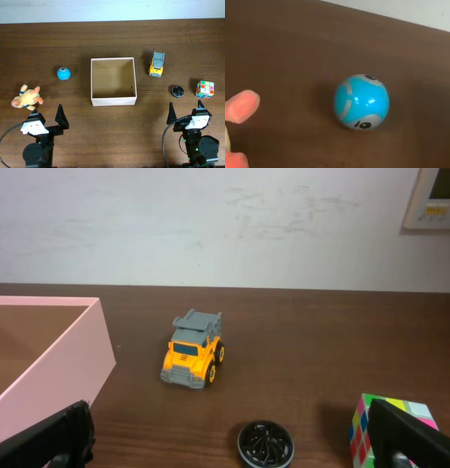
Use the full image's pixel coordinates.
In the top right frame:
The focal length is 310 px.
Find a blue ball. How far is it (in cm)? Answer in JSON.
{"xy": [361, 102], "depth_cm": 31.0}
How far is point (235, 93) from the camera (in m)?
0.34
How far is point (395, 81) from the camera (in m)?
0.44
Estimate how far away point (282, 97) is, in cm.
35.7
